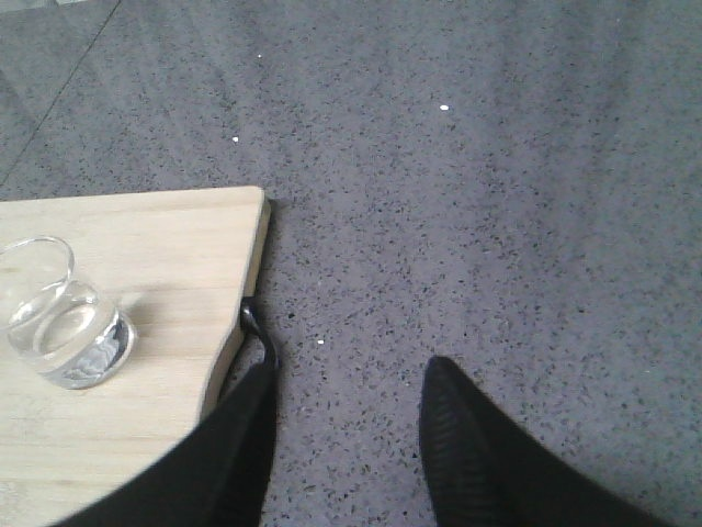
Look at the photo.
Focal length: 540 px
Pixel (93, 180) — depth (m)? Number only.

0.387

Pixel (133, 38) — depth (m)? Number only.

0.519

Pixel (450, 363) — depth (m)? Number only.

0.112

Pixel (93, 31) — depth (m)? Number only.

0.542

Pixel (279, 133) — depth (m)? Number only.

0.393

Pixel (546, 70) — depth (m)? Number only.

0.394

